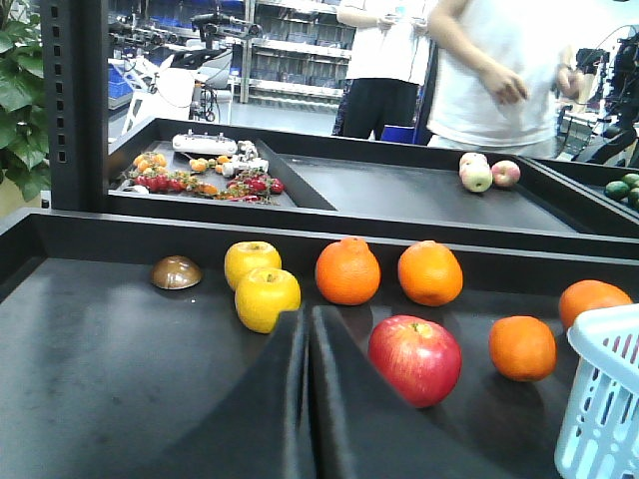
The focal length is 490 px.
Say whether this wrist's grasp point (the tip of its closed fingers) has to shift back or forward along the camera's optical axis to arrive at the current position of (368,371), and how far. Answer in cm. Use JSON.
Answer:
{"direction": "back", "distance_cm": 3.3}

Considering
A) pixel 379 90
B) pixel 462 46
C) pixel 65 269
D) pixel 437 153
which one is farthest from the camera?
pixel 379 90

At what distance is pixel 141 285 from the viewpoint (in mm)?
686

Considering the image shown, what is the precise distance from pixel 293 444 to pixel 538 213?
1.356 m

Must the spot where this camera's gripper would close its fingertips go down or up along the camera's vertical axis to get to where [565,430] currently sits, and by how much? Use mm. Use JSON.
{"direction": "down", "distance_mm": 161}

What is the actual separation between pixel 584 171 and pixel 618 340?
1350mm

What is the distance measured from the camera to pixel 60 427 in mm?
433

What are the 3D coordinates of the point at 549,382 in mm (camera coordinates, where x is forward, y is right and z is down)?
(606, 289, 200)

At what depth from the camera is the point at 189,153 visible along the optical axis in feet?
4.468

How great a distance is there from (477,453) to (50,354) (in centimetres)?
44.4

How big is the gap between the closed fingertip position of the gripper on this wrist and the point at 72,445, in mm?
393

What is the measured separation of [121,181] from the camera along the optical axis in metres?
1.093

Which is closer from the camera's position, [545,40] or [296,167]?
[296,167]

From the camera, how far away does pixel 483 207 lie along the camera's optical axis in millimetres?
1275

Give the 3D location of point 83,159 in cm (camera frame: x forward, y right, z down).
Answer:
(74.7, -34.4, -9.0)

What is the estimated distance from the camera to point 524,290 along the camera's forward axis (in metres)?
0.832

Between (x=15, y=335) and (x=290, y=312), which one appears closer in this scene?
(x=290, y=312)

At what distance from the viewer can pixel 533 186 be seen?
146.6 centimetres

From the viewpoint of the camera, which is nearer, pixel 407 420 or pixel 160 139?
pixel 407 420

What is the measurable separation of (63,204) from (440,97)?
4.997ft

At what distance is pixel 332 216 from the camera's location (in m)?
0.872

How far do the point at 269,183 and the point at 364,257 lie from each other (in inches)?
21.37

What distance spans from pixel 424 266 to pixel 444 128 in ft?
4.200

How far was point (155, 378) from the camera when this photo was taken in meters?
0.508

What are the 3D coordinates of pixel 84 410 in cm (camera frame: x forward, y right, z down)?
(45.6, -20.8, 17.6)

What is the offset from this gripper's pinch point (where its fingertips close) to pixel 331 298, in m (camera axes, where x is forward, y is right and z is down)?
(0.580, 0.029, 0.084)

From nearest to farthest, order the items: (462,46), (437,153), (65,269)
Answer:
1. (65,269)
2. (437,153)
3. (462,46)
